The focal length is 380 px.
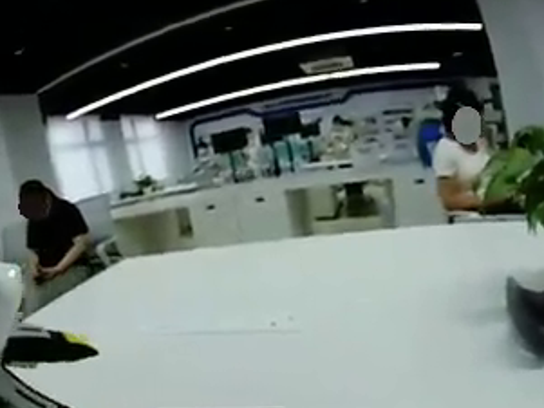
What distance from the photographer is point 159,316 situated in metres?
0.69

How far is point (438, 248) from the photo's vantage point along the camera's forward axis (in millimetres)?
851

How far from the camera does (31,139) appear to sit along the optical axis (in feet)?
11.48

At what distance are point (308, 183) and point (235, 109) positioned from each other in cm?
240.9

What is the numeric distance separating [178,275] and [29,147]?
3.49 metres

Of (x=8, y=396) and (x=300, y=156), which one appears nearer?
(x=8, y=396)

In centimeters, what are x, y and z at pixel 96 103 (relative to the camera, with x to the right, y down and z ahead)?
(-212.1, -136.1, 436.5)

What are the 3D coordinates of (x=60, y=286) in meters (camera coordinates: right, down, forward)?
(-1.255, 0.459, 1.985)

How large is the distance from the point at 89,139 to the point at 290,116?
98.36 inches

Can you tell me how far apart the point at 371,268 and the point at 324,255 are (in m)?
0.17

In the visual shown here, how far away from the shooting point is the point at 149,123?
4707 millimetres

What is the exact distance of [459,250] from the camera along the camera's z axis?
0.82 metres

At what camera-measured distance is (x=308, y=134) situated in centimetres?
463.0

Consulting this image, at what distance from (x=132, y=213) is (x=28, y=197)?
1269 millimetres

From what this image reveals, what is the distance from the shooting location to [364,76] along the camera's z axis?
468.2cm

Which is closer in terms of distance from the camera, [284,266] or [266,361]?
[266,361]

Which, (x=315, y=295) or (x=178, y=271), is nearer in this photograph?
(x=315, y=295)

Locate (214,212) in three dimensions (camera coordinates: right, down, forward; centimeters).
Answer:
(-43.4, 6.1, 286.3)

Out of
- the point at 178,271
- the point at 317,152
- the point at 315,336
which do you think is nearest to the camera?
the point at 315,336

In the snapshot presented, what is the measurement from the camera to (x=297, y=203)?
299.5 centimetres

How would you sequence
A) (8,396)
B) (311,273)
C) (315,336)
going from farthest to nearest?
(311,273) → (315,336) → (8,396)

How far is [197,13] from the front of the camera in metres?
3.26

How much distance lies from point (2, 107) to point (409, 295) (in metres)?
4.11
